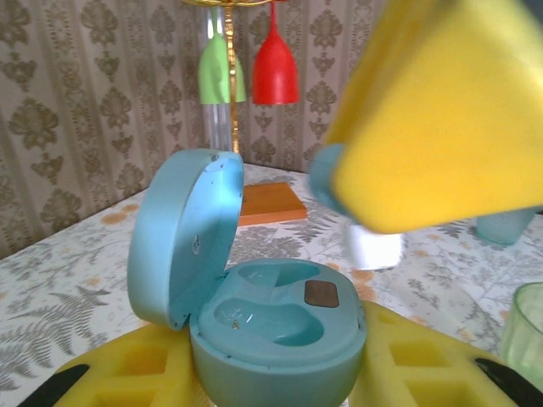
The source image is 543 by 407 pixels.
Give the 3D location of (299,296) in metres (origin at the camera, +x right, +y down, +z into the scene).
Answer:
(0.006, 0.022, 0.080)

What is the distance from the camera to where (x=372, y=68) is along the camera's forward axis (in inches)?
2.95

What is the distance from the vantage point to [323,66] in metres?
0.69

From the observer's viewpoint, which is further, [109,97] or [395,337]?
[109,97]

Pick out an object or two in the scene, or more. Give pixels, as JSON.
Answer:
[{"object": "light-blue charging case", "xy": [280, 339]}]

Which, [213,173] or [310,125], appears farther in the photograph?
[310,125]

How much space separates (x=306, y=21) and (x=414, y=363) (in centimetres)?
72.9

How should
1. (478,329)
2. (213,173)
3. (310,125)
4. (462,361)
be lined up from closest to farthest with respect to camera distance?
(462,361), (213,173), (478,329), (310,125)

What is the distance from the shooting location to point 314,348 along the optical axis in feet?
0.20

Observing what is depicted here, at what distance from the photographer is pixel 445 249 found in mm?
474

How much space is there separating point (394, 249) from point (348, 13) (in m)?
0.69

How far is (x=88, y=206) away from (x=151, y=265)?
58.8cm

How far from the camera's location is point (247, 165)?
78.6 centimetres

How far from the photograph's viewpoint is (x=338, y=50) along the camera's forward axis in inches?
26.26

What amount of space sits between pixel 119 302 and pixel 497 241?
1.712 feet

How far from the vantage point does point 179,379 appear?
0.190ft

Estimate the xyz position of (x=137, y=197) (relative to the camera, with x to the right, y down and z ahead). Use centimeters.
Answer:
(-26.0, -1.3, 62.3)

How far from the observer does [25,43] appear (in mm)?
435
